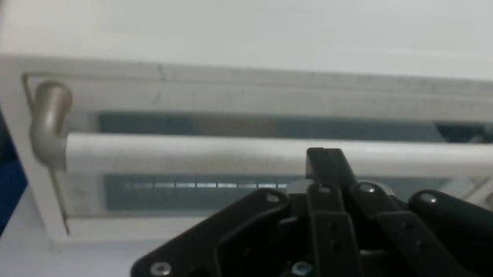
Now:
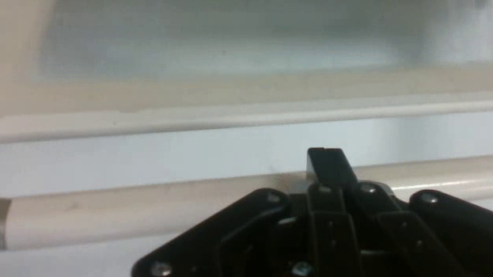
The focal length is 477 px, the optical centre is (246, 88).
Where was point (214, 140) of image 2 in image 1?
out of view
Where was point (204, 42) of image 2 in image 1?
out of view
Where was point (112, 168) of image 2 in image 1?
out of view
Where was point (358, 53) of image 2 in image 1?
out of view
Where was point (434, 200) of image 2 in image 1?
on the gripper
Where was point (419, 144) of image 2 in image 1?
out of view
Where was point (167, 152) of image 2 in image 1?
out of view
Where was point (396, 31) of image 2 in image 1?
out of view
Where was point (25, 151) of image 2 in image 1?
out of view
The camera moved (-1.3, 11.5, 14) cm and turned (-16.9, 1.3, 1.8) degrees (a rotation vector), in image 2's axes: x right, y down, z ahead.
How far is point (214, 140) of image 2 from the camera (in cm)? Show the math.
Match in image 1: out of view, so can't triangulate
Depth by eye ≈ 38.0 cm
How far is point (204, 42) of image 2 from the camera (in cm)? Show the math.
Match in image 1: out of view, so can't triangulate
Depth by eye ≈ 41.5 cm
